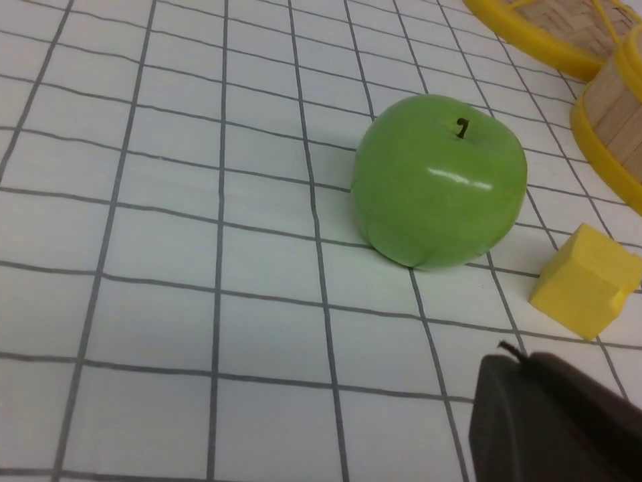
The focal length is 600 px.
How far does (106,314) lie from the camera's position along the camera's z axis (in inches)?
8.90

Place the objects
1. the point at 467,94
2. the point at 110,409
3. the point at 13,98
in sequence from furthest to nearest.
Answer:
the point at 467,94 > the point at 13,98 > the point at 110,409

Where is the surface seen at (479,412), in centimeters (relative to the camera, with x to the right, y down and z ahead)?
(2.9, 3.2, 11.4)

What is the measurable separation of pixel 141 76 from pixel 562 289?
0.247m

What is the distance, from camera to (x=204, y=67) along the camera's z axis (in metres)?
0.362

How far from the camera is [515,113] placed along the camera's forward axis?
44.9cm

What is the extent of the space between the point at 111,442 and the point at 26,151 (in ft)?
0.479

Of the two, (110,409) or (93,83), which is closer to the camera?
(110,409)

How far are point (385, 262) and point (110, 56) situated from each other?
0.194 meters

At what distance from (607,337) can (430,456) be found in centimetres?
13.3

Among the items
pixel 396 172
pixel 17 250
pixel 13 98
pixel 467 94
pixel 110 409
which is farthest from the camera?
pixel 467 94

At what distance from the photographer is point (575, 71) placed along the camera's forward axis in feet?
1.738

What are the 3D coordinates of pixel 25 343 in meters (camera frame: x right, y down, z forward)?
(-0.104, 0.036, 0.207)

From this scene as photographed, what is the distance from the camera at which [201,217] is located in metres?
0.276

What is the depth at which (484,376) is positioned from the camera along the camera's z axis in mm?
113

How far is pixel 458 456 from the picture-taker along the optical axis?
23.3cm

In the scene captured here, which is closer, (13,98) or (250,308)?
(250,308)

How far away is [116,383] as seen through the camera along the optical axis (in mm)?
208

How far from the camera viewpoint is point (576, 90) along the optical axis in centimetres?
51.5

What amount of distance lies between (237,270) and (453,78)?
0.271 metres

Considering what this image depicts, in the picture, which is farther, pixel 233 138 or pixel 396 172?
pixel 233 138

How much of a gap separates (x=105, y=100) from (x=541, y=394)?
0.276m

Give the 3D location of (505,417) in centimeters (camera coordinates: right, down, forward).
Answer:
(2.9, 2.8, 9.7)
